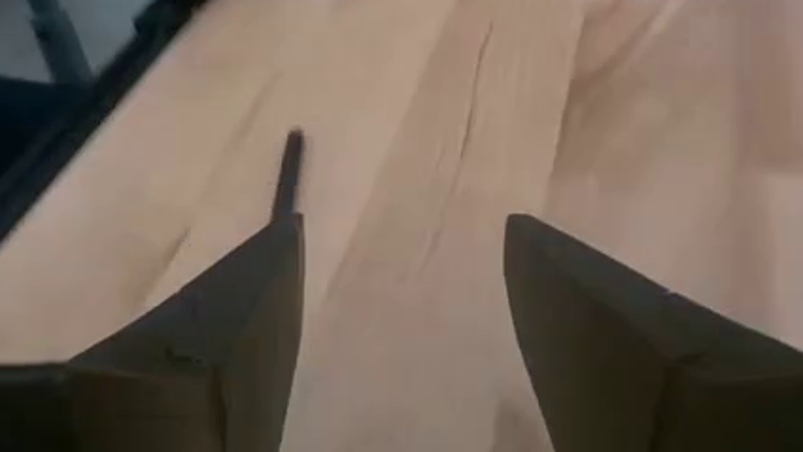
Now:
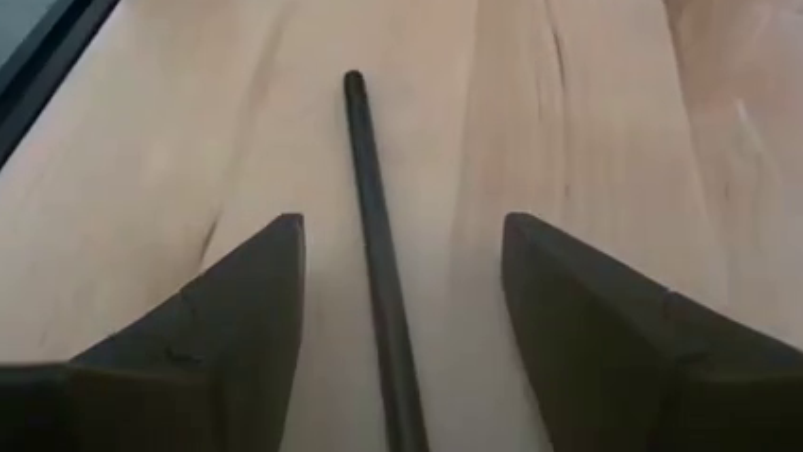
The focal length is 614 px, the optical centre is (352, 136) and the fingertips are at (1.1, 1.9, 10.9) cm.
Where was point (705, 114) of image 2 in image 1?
[563, 188]
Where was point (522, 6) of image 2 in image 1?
[454, 85]
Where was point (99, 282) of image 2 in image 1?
[96, 281]
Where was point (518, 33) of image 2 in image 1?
[443, 109]
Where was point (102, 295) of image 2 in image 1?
[96, 292]
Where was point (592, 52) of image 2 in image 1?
[496, 127]
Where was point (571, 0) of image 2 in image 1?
[496, 83]
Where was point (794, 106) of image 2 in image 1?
[636, 188]
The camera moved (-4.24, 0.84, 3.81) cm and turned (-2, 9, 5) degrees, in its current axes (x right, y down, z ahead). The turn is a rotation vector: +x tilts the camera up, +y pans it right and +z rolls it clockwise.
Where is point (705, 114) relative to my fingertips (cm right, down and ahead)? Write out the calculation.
In image 1: (563, 188)
Lens distortion: small
With the camera's turn undone = (563, 188) rotated by (2, -9, -5) degrees = (462, 151)
Parallax in x = 462 - 705 = -243 px
Pixels from centre = 462 - 352 = 110 px
Depth = (focal length · move right - pixels from centre · move ahead) / parallax = (614 · (-4.24) - 110 · 3.81) / (-243) = (-2603.36 - 419.1) / (-243) = -3022.46 / (-243) = 12.4 cm
Right of the camera = (x - centre x) · depth / focal length = (705 - 352) · 12.4 / 614 = 7.1 cm
Down from the camera = (y - centre y) · depth / focal length = (114 - 136) · 12.4 / 614 = -0.4 cm
Offset = (right, down, depth) - fingertips = (7.1, -0.4, 12.4) - (1.1, 1.9, 10.9) = (6.0, -2.3, 1.5) cm
Is that point where the fingertips would close? no
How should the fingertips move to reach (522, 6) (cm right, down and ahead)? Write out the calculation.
In image 1: (454, 85)
Lens distortion: small
With the camera's turn undone = (454, 85) rotated by (2, -9, -5) degrees = (351, 60)
Parallax in x = 351 - 522 = -171 px
Pixels from centre = 351 - 352 = -1 px
Depth = (focal length · move right - pixels from centre · move ahead) / parallax = (614 · (-4.24) - (-1) · 3.81) / (-171) = (-2603.36 - (-3.81)) / (-171) = -2599.55 / (-171) = 15.2 cm
Right of the camera = (x - centre x) · depth / focal length = (522 - 352) · 15.2 / 614 = 4.2 cm
Down from the camera = (y - centre y) · depth / focal length = (6 - 136) · 15.2 / 614 = -3.2 cm
Offset = (right, down, depth) - fingertips = (4.2, -3.2, 15.2) - (1.1, 1.9, 10.9) = (3.1, -5.1, 4.3) cm
Is that point where the fingertips would close? no
